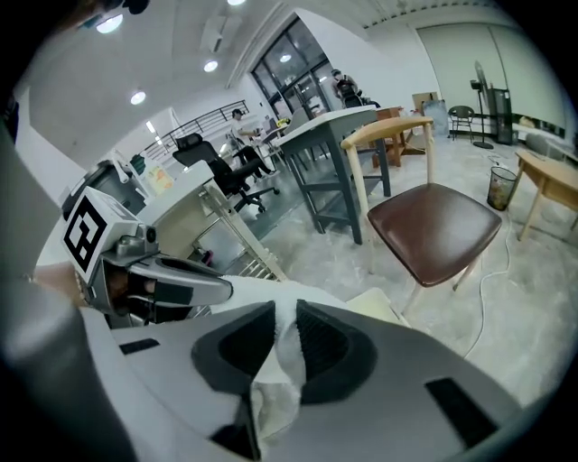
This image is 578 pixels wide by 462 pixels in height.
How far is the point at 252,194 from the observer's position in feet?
4.84

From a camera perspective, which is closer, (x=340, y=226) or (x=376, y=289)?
(x=376, y=289)

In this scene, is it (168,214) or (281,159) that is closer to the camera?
(168,214)

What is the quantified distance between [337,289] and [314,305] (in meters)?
0.71

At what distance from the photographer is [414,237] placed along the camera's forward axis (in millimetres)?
285

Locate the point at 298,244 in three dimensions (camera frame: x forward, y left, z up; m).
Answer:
(1.135, -0.092, -0.086)

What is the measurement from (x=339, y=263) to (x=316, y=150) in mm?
2144

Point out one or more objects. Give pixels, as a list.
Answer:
- towel [276, 387]

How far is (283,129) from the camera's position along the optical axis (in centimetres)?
191.5

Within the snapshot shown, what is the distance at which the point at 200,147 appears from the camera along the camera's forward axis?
1219 millimetres

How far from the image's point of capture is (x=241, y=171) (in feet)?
3.70

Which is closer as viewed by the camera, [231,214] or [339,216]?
[231,214]

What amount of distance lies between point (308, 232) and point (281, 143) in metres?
0.71

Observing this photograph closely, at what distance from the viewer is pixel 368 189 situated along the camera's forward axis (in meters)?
0.98

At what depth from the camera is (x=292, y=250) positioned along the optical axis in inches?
43.51

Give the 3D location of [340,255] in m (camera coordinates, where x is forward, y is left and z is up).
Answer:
(0.864, -0.354, -0.140)

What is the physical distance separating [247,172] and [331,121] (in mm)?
893

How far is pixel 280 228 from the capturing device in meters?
0.99
